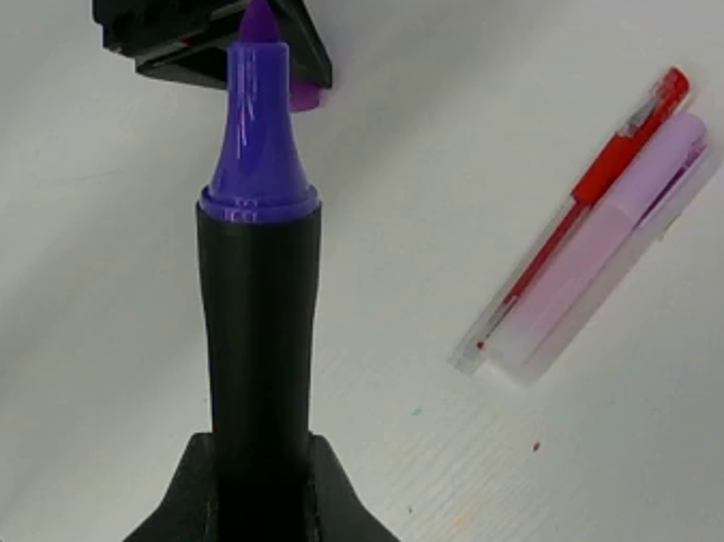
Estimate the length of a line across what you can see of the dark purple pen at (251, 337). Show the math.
Actual size ≈ 1.4 cm
Edge pixels: (208, 337), (311, 337)
Size in the image = 311 - 208 = 103 px
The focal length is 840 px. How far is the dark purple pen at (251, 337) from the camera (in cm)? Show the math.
Depth = focal length × actual size / size in the image = 840 × 1.4 / 103 = 11.4 cm
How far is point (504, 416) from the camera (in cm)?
32.1
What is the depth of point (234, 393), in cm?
11.3
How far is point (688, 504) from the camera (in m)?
0.284
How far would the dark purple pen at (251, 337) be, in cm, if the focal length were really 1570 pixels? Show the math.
Depth = focal length × actual size / size in the image = 1570 × 1.4 / 103 = 21.3 cm
